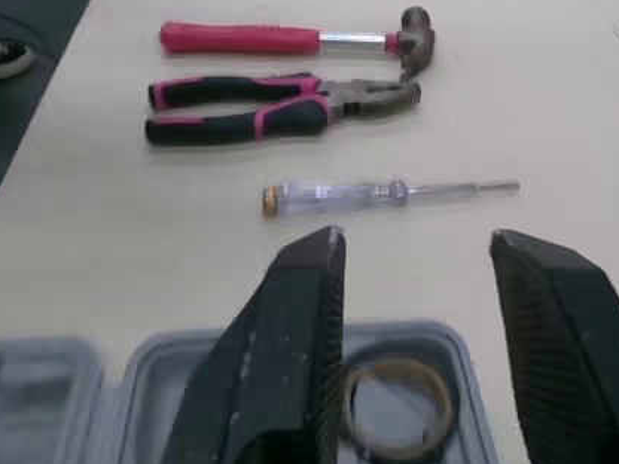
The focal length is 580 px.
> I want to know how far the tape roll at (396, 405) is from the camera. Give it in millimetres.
204 mm
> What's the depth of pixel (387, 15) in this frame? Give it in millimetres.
412 mm
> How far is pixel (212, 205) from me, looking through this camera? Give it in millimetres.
285 mm
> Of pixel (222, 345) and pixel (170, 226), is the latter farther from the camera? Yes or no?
yes
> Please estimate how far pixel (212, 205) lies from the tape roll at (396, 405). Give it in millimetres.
134 mm
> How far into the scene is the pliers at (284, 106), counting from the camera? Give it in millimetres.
312 mm
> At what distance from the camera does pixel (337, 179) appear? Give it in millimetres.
297 mm
